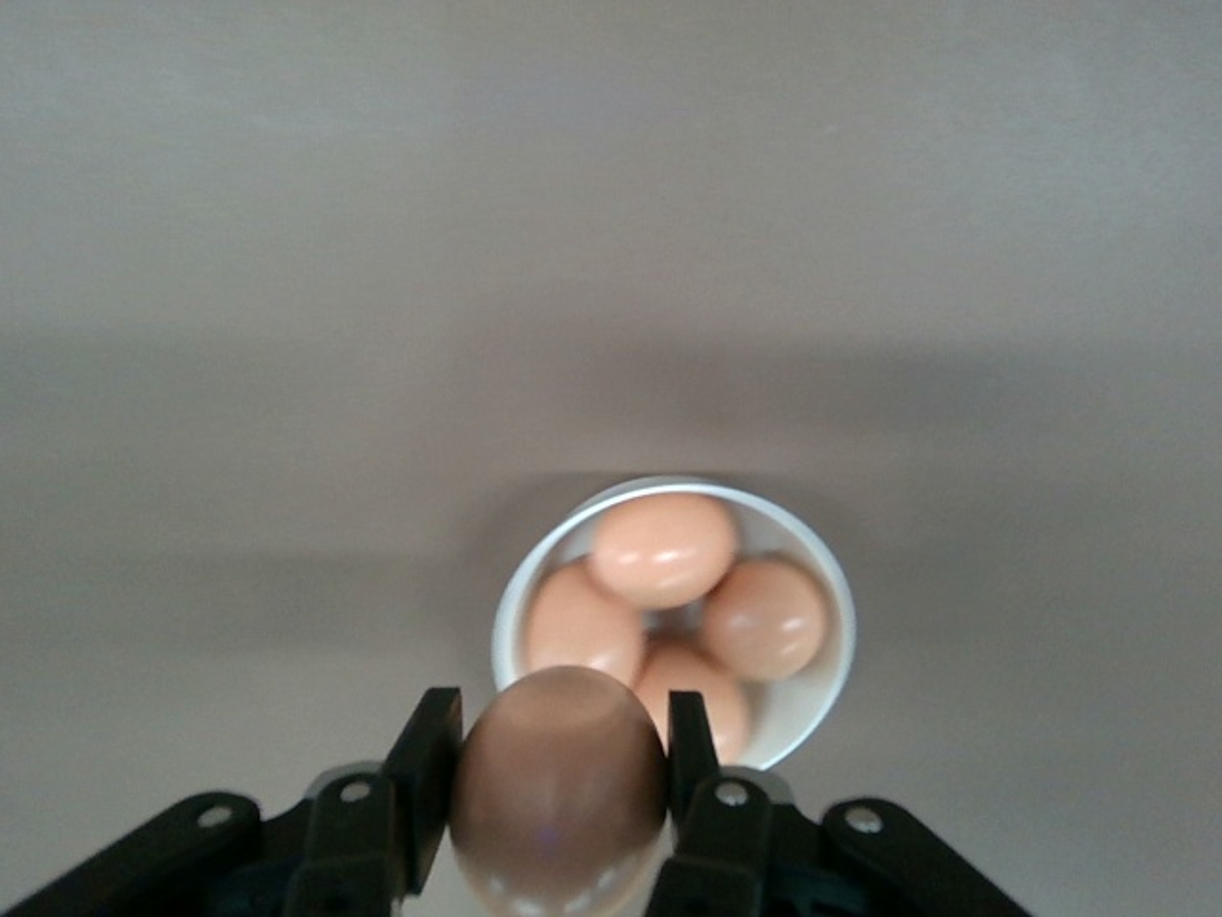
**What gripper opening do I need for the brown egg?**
4.5 centimetres

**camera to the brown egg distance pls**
13.5 centimetres

